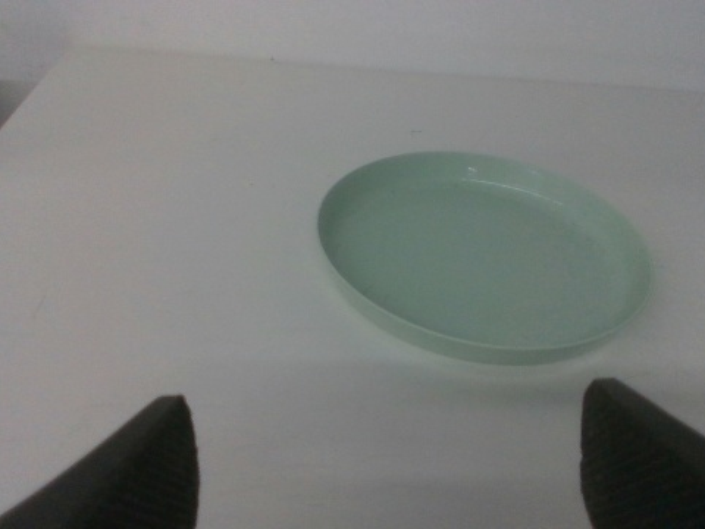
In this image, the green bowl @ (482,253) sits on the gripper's right.
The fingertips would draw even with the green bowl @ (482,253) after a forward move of 26 cm.
